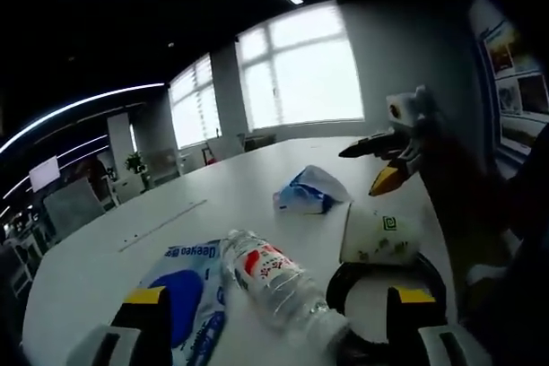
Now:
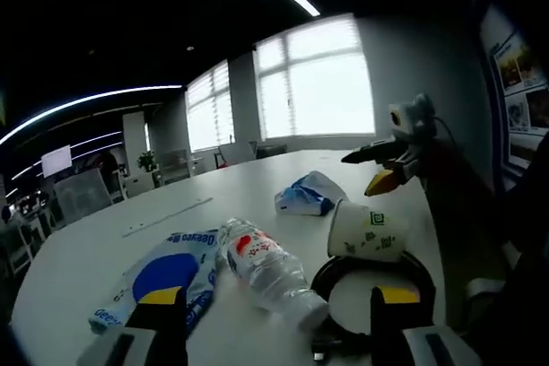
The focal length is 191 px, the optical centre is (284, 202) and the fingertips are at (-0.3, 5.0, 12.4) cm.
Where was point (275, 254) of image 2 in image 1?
[290, 273]
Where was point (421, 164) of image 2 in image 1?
[423, 158]
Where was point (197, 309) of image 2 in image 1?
[211, 333]
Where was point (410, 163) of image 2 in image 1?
[413, 159]
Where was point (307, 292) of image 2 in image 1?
[327, 311]
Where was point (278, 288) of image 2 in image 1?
[292, 303]
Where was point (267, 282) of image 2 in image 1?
[280, 298]
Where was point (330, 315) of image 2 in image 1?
[351, 330]
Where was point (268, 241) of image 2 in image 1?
[279, 257]
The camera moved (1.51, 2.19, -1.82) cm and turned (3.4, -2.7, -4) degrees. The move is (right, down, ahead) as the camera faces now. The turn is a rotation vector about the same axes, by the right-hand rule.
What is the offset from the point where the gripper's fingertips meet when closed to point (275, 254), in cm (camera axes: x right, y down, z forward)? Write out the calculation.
Match in image 1: (290, 273)
Lens distortion: small
Without the rotation = (290, 273) rotated by (-3.4, 2.7, 4) degrees = (294, 287)
Shift in y = 287 − 254 = 33 px
Pixels from centre = 287 − 202 = 85 px
Depth = (focal length × move down − pixels from centre × move ahead) / shift = (191 × 2.19 − 85 × (-1.82)) / 33 = (418.29 − (-154.7)) / 33 = 572.99 / 33 = 17.4 cm
Right of the camera ≈ -0.8 cm
Down from the camera ≈ 4.9 cm
From the fingertips = (right, down, depth) − fingertips = (-0.8, 4.9, 17.4) − (-0.3, 5.0, 12.4) = (-0.5, -0.1, 5.0) cm
Is that point where the fingertips would close? no
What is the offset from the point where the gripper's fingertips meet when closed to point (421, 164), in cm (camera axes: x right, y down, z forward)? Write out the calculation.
Match in image 1: (423, 158)
Lens distortion: too large to triangulate
Depth ≈ 21.5 cm
Right of the camera ≈ 19.5 cm
Down from the camera ≈ -5.4 cm
From the fingertips = (right, down, depth) − fingertips = (19.5, -5.4, 21.5) − (-0.3, 5.0, 12.4) = (19.8, -10.4, 9.1) cm
Is that point where the fingertips would close? no
